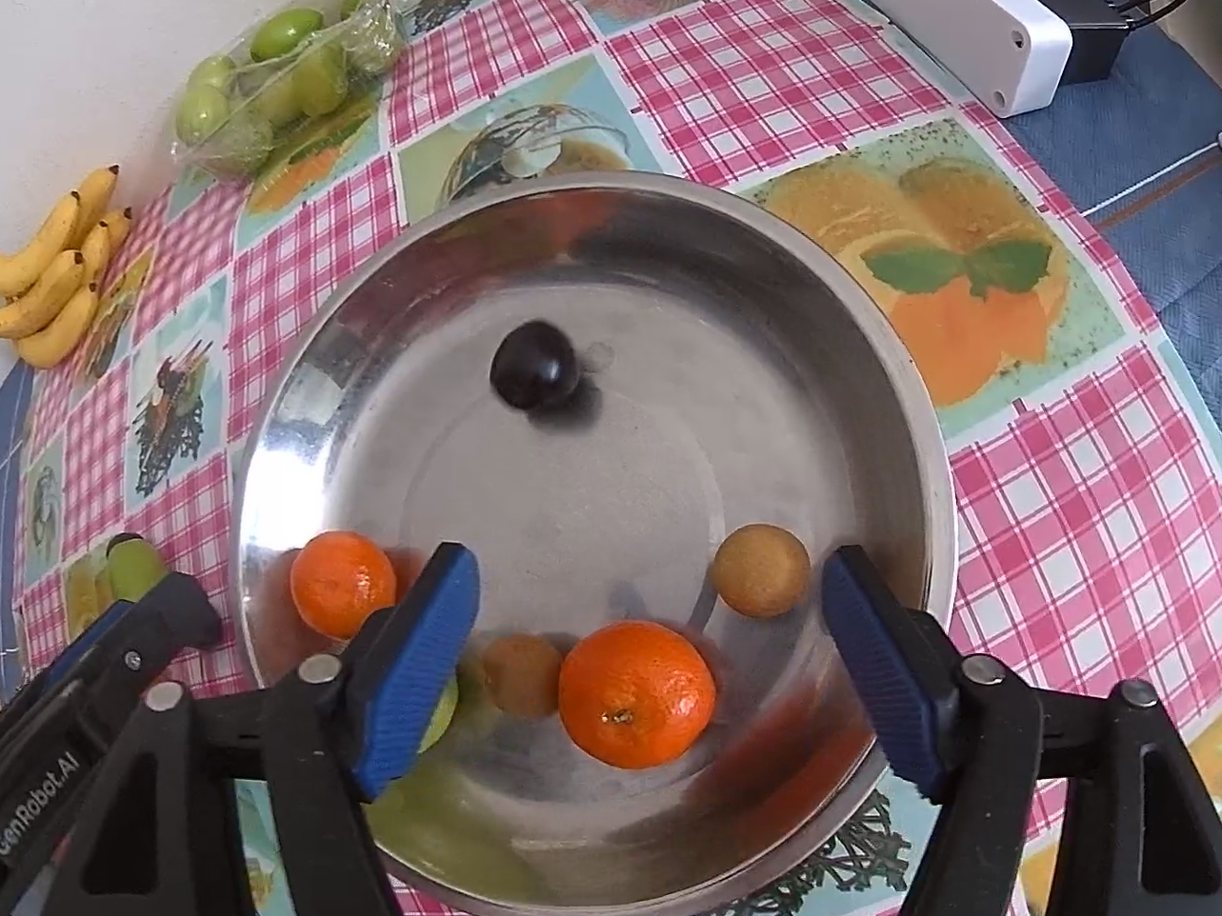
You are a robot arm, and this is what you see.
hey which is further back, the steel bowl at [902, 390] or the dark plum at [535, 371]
The dark plum
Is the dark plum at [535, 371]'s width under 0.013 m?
No
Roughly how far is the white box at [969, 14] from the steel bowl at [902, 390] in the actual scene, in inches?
About 7 in
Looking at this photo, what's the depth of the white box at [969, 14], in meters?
About 0.18 m
